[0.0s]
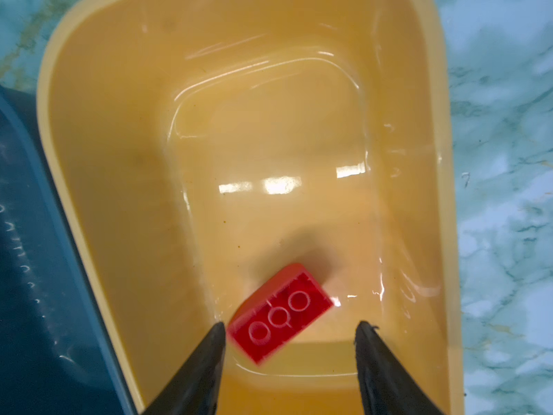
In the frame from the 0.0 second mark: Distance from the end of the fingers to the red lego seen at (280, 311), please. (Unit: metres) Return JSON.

{"result_m": 0.045}

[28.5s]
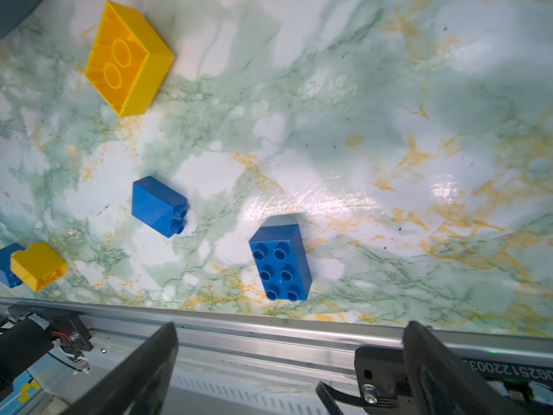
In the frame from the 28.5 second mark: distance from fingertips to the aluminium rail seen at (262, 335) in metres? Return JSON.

{"result_m": 0.155}

